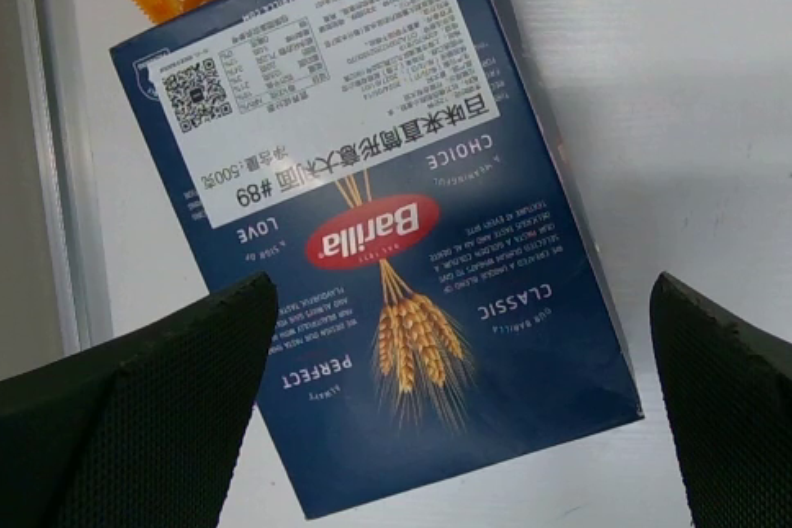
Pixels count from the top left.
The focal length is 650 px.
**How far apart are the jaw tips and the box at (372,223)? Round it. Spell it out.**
Three inches.

